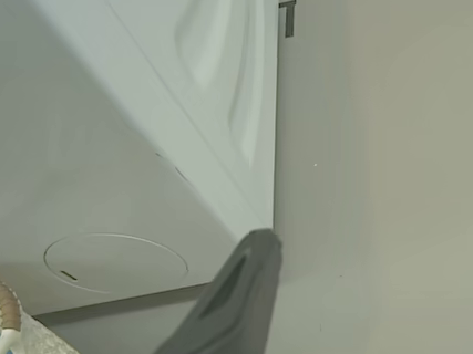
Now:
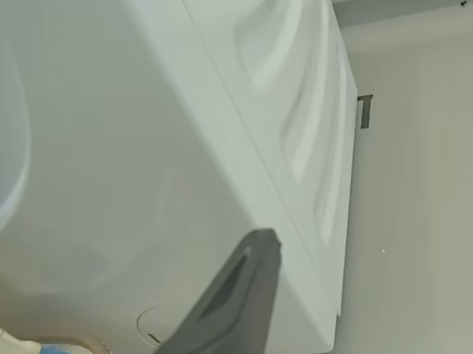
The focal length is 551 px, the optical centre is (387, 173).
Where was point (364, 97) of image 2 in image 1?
[287, 4]
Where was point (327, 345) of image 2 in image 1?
hidden
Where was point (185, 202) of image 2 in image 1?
[61, 120]
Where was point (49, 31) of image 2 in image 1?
out of view
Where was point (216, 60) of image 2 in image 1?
out of view
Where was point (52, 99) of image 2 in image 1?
out of view
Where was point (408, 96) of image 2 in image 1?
out of view
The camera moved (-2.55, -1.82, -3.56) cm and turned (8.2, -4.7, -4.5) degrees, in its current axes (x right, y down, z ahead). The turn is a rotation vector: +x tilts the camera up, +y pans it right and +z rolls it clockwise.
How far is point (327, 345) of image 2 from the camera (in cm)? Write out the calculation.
Same point in image 1: hidden, so can't triangulate
Estimated depth ~ 51.0 cm
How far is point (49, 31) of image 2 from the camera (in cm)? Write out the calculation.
Same point in image 1: out of view, so can't triangulate
Estimated depth ~ 27.4 cm
